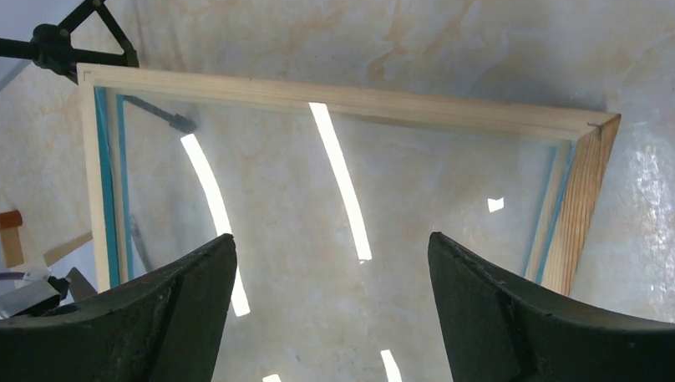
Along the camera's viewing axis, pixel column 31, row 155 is fifty-seven centimetres out.
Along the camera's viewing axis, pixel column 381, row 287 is twenty-seven centimetres out.
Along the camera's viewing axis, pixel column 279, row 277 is thirty-three centimetres out.
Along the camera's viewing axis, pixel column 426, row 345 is twenty-six centimetres out.
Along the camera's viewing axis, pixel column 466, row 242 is twenty-three centimetres out.
